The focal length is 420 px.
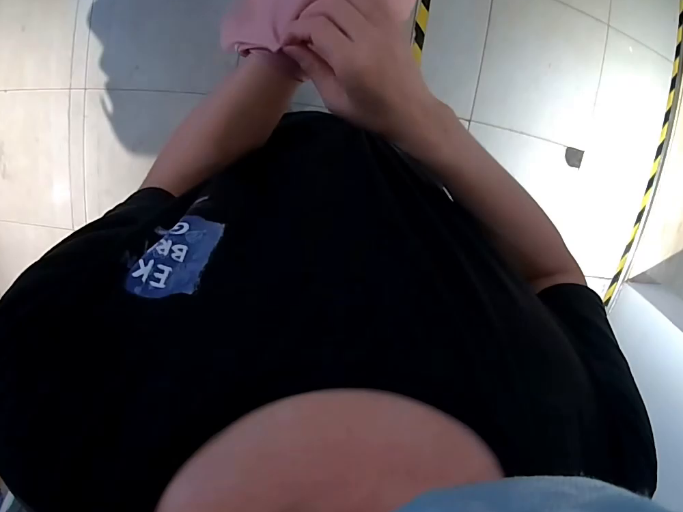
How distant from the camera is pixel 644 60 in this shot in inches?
56.19

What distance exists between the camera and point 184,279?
222 millimetres

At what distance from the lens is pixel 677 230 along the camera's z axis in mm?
1579

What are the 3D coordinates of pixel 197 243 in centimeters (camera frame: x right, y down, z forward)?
(-8.9, -0.7, 24.9)

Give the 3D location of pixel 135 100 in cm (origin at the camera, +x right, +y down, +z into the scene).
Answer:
(-69.6, -52.7, 123.5)

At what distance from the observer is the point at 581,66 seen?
135.5cm

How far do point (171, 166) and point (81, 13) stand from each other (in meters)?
1.291

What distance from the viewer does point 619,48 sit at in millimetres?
1374

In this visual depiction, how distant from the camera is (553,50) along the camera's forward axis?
1.316m

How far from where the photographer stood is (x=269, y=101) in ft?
1.265

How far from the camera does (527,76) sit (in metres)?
1.353

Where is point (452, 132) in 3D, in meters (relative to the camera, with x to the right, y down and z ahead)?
(0.100, -0.110, 0.357)

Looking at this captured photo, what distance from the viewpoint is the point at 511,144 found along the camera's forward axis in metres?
1.432
